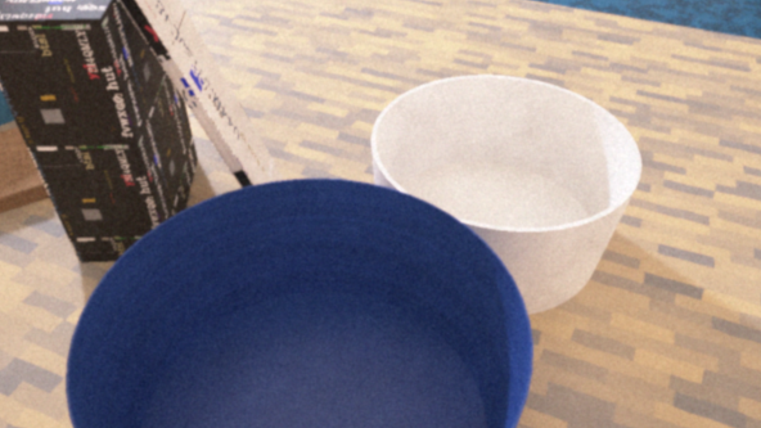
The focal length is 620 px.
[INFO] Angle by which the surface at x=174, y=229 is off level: 89°
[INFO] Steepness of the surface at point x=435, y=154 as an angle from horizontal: 85°
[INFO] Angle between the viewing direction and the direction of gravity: 48°
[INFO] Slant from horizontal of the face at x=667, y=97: 0°
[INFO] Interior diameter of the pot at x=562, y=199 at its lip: 160 millimeters
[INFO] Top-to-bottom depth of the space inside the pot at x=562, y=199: 72 millimeters
